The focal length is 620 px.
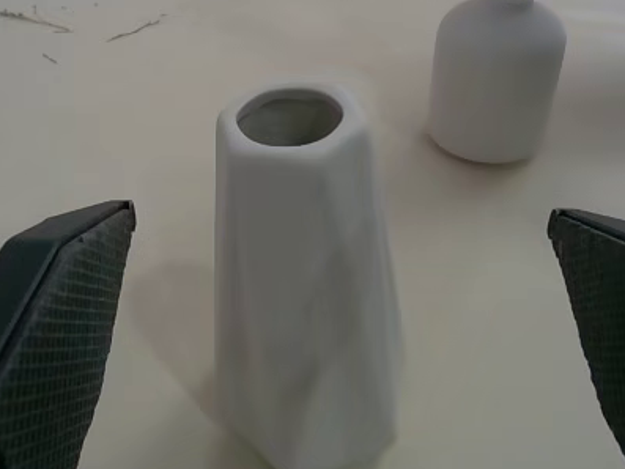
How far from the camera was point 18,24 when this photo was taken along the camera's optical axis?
1.606ft

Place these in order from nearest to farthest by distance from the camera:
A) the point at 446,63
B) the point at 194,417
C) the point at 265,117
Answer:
the point at 265,117, the point at 194,417, the point at 446,63

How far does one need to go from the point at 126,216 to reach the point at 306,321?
0.273 feet

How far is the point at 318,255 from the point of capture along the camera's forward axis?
0.164 metres

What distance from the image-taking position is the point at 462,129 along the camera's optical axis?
32.0 cm

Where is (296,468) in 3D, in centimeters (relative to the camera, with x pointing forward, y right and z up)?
(20.0, -0.5, -7.3)

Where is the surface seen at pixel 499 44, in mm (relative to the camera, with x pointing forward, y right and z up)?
(289, 89, 90)

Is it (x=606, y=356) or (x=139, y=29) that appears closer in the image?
(x=606, y=356)

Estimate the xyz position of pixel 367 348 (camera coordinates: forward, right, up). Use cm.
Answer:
(18.6, 1.6, -3.3)

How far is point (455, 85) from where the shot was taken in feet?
1.012

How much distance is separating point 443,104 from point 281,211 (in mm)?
192

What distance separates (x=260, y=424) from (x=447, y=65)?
0.199 meters

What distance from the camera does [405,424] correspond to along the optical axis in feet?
0.741

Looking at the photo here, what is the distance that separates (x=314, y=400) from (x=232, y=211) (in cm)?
6.4

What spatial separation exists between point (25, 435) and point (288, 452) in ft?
0.463

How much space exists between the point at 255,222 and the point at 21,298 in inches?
3.65

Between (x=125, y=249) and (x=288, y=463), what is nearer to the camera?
(x=125, y=249)

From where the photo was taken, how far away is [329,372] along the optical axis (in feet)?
0.604

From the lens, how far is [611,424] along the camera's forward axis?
88mm

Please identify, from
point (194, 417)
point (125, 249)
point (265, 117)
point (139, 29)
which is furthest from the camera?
point (139, 29)

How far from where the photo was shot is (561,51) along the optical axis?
0.298 metres

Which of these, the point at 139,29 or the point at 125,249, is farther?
the point at 139,29

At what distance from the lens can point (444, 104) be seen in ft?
1.045
